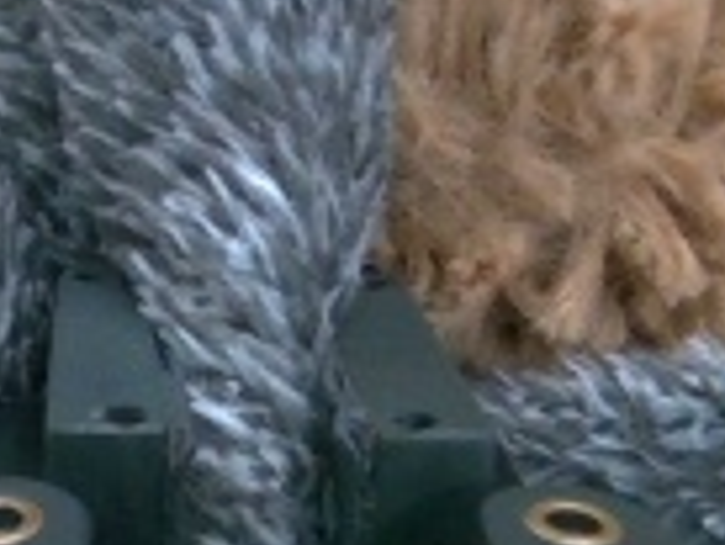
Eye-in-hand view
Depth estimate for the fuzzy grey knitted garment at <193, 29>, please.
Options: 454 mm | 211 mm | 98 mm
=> 98 mm
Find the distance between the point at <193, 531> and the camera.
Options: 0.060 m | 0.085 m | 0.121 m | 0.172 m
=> 0.085 m
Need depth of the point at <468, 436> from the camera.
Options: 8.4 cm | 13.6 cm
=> 8.4 cm
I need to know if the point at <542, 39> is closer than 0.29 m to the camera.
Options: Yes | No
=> Yes
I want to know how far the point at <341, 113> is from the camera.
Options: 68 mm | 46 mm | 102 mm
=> 102 mm
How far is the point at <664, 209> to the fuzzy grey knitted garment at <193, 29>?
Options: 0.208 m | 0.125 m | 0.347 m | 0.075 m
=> 0.075 m
